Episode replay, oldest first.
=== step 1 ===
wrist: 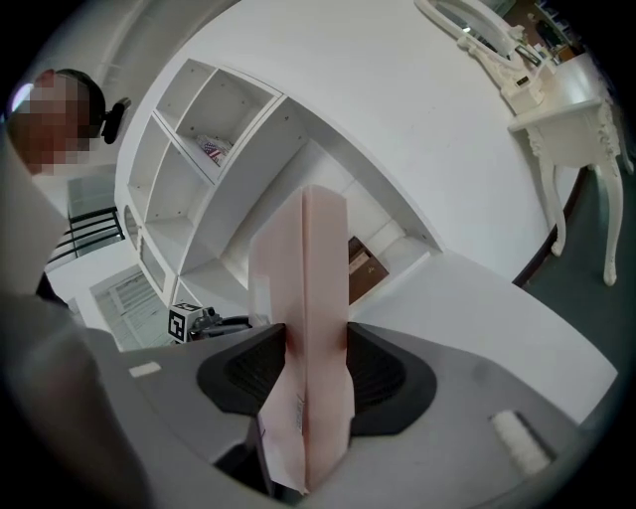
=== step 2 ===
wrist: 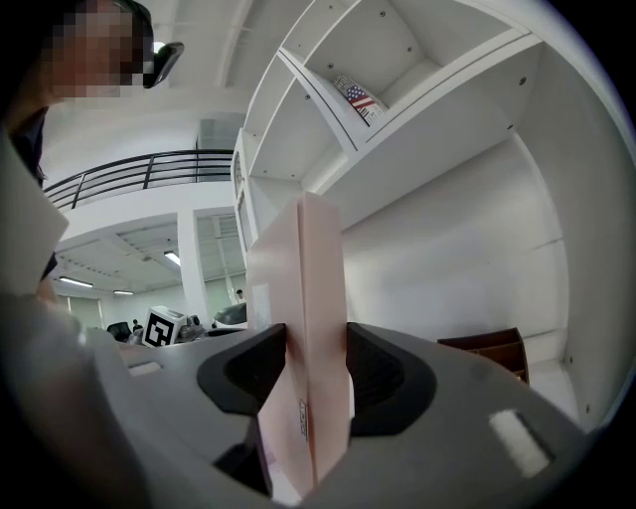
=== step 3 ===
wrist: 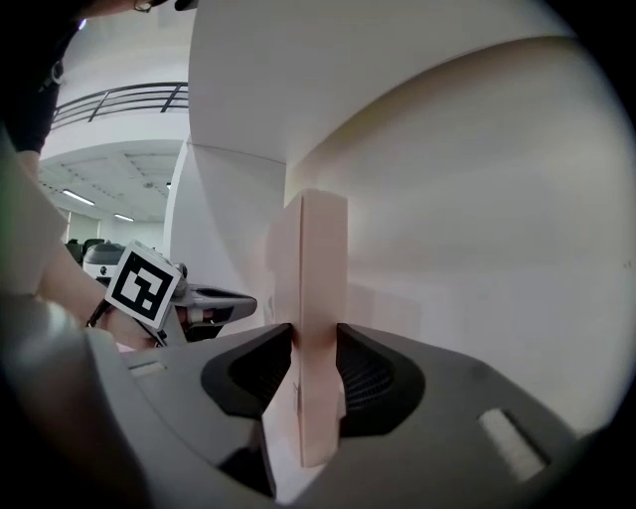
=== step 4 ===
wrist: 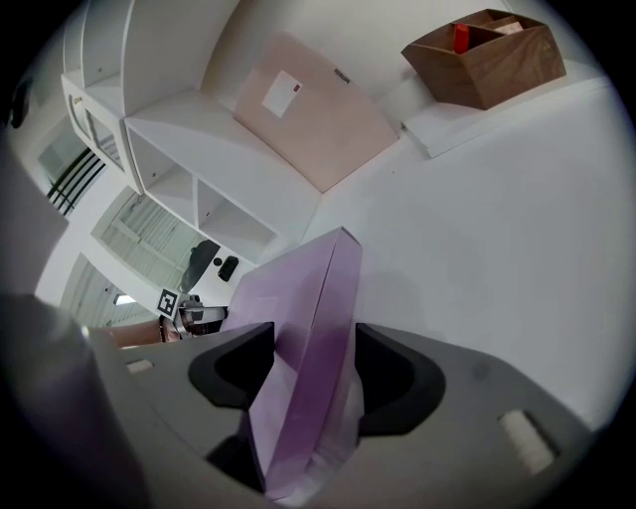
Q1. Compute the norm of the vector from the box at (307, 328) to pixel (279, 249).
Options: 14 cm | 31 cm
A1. 31 cm

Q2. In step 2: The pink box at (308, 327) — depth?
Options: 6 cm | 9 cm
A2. 9 cm

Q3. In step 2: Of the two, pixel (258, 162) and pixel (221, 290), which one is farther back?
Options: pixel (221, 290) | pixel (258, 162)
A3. pixel (221, 290)

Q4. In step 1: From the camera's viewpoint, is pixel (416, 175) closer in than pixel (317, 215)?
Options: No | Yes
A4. No

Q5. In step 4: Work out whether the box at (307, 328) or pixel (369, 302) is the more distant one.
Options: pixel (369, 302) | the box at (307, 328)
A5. pixel (369, 302)

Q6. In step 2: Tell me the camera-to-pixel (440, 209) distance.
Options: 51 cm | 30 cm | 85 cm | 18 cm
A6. 30 cm

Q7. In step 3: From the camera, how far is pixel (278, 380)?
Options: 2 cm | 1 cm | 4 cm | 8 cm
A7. 8 cm

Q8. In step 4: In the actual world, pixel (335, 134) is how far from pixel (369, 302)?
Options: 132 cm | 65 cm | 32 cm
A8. 32 cm

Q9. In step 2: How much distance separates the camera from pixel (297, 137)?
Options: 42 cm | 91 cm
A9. 42 cm

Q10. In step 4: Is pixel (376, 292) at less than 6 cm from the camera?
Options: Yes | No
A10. No

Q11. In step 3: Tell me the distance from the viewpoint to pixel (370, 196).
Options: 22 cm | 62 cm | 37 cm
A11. 22 cm

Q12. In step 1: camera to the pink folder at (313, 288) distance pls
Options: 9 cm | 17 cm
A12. 9 cm

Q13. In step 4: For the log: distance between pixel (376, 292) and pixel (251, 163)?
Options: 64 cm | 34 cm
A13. 34 cm

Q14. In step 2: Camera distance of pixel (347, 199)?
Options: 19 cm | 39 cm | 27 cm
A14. 27 cm

